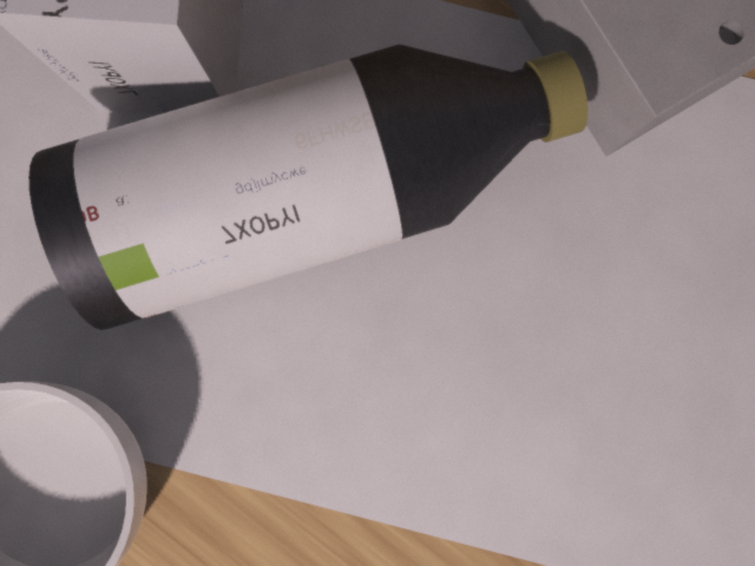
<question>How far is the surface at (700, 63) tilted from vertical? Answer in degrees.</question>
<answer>90</answer>
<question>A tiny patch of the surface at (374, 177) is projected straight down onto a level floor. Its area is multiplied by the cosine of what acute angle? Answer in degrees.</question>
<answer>28</answer>
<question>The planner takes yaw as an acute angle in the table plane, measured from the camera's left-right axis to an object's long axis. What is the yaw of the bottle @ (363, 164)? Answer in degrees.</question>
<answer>17</answer>
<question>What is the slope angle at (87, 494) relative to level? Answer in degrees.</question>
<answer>0</answer>
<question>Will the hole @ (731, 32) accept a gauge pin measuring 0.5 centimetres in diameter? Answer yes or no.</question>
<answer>Yes</answer>
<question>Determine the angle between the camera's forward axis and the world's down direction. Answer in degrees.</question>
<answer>5</answer>
